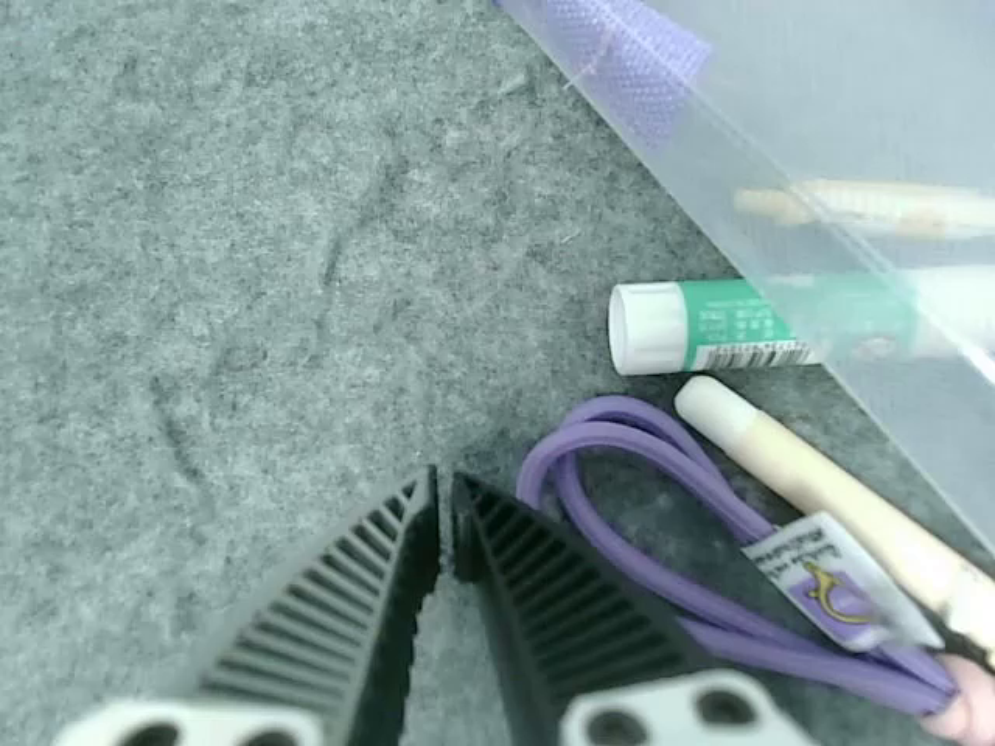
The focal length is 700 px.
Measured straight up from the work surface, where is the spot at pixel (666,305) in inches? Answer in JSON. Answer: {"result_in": 0.6}
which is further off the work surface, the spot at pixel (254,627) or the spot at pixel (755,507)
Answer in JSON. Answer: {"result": "spot at pixel (254,627)"}
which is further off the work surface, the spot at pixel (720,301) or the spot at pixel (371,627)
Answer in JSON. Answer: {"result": "spot at pixel (371,627)"}
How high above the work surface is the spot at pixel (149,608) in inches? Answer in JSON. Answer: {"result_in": 0.0}
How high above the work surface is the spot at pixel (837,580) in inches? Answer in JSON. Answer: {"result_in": 0.6}
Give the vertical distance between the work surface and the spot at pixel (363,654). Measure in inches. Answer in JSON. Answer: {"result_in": 2.7}
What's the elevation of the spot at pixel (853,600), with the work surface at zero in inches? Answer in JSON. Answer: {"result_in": 0.6}
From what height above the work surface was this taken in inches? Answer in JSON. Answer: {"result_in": 6.2}
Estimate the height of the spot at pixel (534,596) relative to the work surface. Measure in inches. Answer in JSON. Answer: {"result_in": 2.2}
